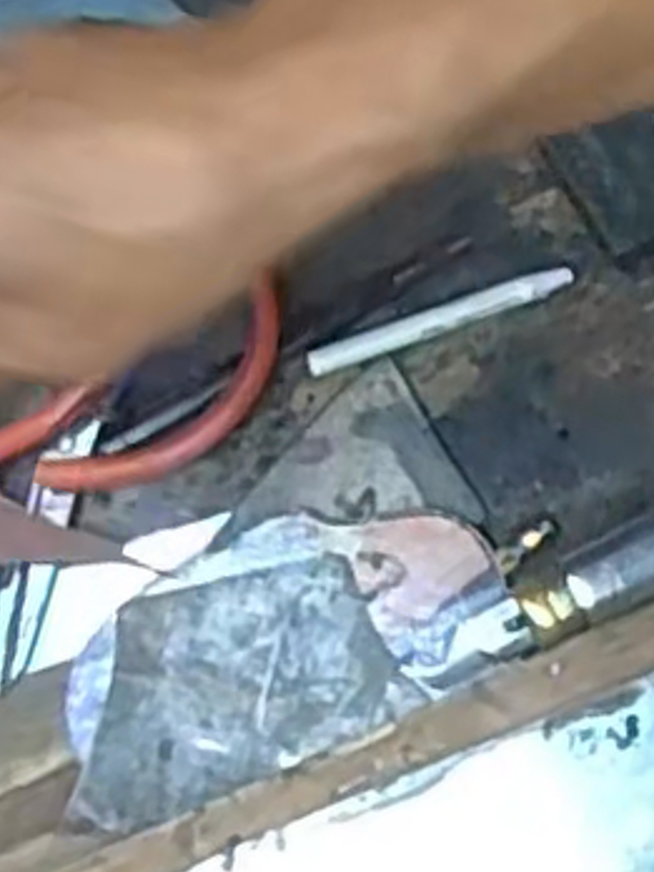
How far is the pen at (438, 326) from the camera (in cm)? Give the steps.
Edge pixels: (306, 366), (575, 273)
Physical size parallel to the image plane ~ 8.9 cm
Apparent size = sqrt((575 - 306)**2 + (366 - 273)**2) = 285 px
Focal length ~ 1500 px
Distance from the camera = focal length * physical size / apparent size = 1500 * 8.9 / 285 = 46.8 cm
